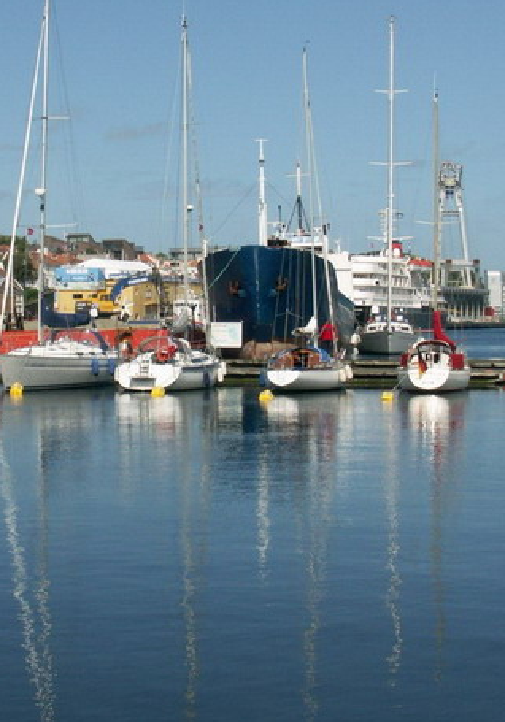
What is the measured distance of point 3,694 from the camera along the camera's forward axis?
17.1 meters

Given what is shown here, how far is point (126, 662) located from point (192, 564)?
24.8 ft

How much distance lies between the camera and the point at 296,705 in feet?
54.8

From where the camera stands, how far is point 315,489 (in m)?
37.8

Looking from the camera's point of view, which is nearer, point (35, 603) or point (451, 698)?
point (451, 698)

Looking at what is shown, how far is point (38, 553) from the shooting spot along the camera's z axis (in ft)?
89.1

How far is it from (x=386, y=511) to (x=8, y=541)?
30.9 feet

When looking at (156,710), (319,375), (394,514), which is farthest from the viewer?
(319,375)

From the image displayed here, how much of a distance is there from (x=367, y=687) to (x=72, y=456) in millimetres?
29150

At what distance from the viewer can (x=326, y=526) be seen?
31.2m

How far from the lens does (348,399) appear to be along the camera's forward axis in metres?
75.9

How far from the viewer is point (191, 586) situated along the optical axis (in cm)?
2397

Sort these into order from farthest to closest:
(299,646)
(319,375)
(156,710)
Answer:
(319,375), (299,646), (156,710)

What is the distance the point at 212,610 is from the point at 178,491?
15398 millimetres

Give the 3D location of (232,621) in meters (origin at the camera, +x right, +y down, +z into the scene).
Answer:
(-0.30, 3.85, 21.18)

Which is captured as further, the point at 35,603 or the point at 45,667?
the point at 35,603

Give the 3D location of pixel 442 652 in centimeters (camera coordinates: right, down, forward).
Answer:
(254, 392, 1929)

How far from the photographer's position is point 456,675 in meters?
18.1

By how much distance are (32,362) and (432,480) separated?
41.7m

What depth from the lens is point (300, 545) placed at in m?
28.6

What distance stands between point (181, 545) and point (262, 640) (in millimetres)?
8582

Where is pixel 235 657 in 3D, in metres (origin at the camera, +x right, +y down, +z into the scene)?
(-0.22, 3.92, 18.91)

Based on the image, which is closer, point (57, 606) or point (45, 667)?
point (45, 667)
